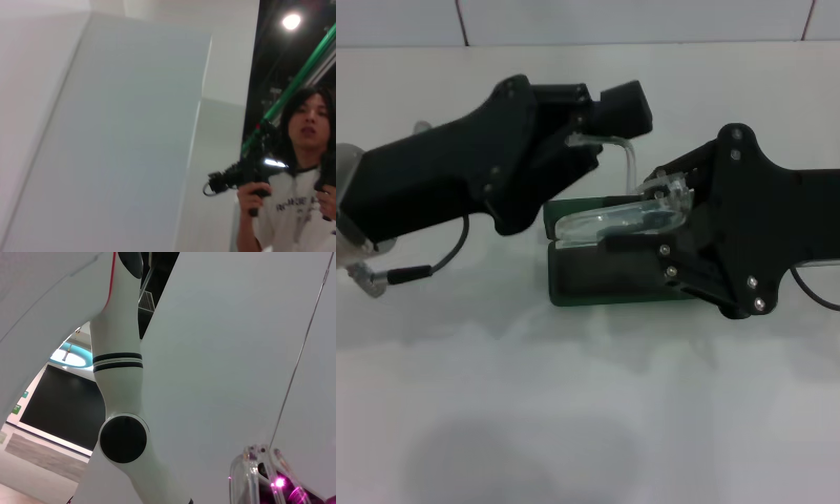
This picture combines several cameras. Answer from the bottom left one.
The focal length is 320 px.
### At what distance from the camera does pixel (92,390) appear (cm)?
The camera is 342.6 centimetres from pixel (92,390).

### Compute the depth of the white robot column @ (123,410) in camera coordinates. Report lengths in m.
Depth: 0.440 metres.

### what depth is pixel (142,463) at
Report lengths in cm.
Pixel (142,463) sits about 41.5 centimetres away.

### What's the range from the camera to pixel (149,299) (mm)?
Pixel (149,299) sits about 2873 millimetres away.

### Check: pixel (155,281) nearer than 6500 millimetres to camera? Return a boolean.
True

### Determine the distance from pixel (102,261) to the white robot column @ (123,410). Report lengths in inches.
It comes to 7.8 inches.

